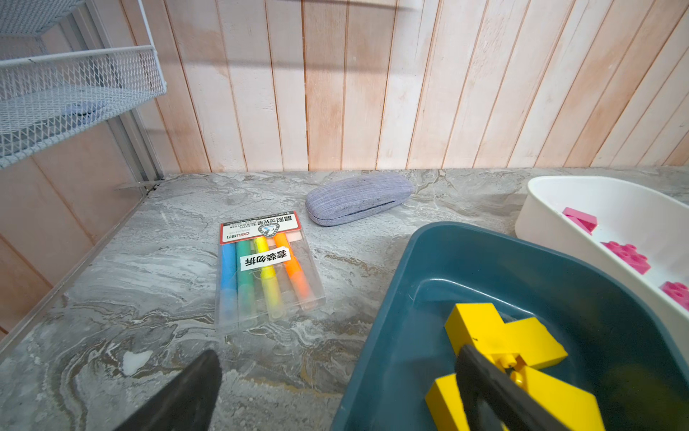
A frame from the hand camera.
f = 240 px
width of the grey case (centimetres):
5.3
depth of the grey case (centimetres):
31.2
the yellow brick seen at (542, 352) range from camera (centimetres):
18.7
